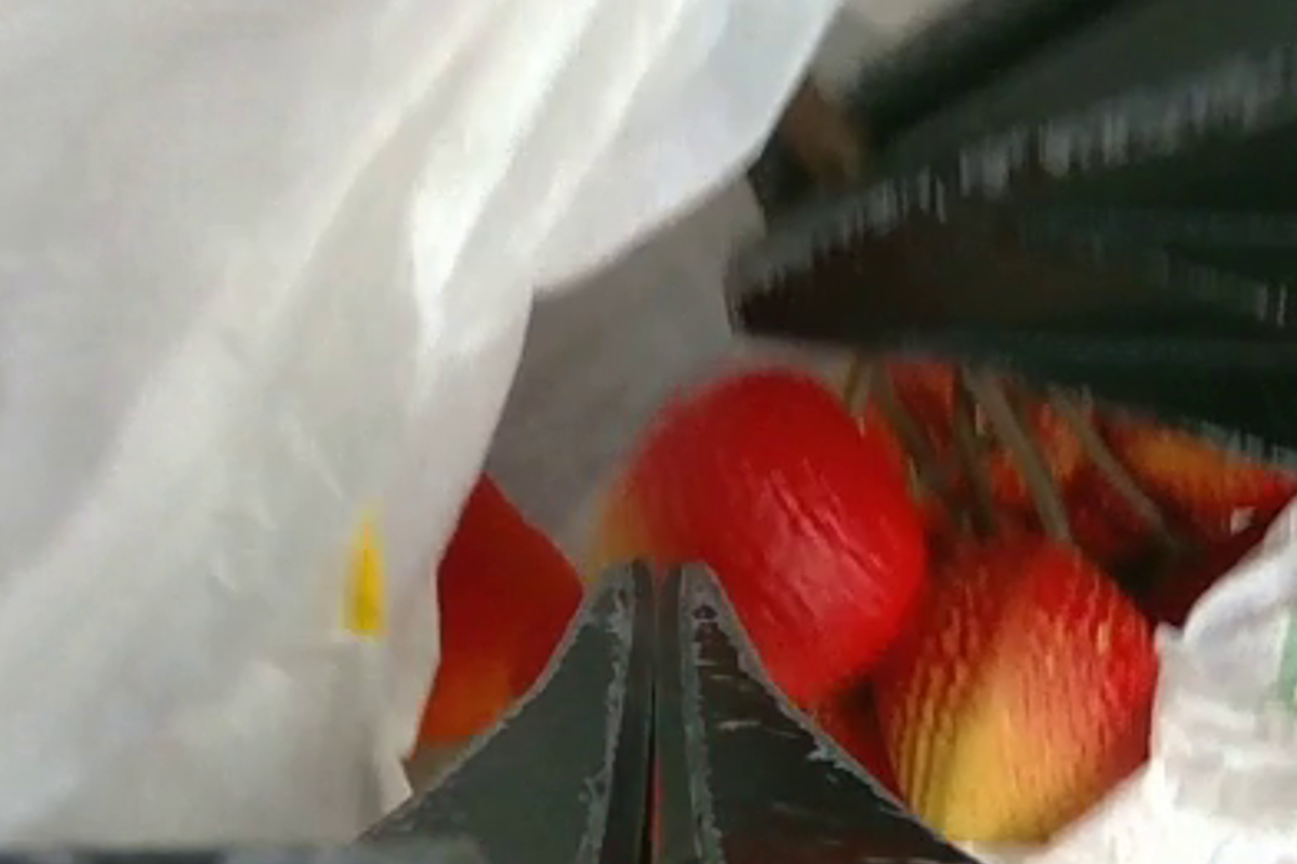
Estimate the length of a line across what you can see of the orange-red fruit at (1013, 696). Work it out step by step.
Real size ≈ 3.1 cm
Endpoints: (927, 610), (1107, 790)
Size in the image = sqrt((1107 - 927)^2 + (790 - 610)^2) = 255 px
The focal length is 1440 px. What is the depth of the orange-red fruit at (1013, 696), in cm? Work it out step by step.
Distance = focal length * real size / size in the image = 1440 * 3.1 / 255 = 17.5 cm
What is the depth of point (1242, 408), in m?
0.146
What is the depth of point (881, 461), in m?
0.166
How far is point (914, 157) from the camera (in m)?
0.139
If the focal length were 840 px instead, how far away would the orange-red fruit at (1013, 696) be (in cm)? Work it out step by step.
Distance = focal length * real size / size in the image = 840 * 3.1 / 255 = 10.2 cm
